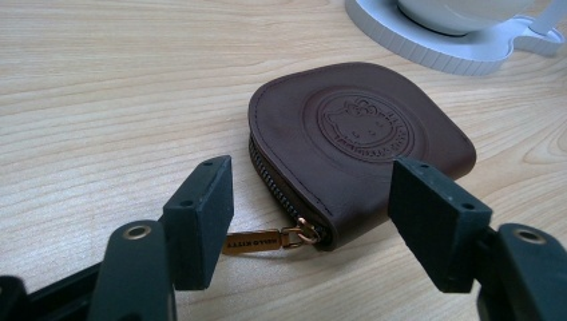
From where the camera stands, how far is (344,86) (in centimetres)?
15.9

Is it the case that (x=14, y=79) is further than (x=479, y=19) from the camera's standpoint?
No

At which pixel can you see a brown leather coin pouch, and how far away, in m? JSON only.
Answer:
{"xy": [361, 134], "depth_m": 0.139}

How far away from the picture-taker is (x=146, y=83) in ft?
0.548

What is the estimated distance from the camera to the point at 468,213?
0.217 feet

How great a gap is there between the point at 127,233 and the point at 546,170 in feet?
0.821

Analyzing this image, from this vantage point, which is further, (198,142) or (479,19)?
(479,19)

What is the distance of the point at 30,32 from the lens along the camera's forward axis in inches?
6.78

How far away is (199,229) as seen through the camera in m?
0.069

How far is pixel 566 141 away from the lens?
0.730 ft

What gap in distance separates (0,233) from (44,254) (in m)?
0.019

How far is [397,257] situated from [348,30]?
209 millimetres

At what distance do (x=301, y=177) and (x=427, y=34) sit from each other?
22.3 centimetres

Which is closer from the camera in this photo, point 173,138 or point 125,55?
point 173,138

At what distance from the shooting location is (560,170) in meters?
0.199

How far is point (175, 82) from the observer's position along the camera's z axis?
0.173 m

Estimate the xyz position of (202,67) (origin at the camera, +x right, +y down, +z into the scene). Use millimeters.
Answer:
(-52, -60, 186)

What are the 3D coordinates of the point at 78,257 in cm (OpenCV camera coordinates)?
(-7.5, 3.5, 10.5)
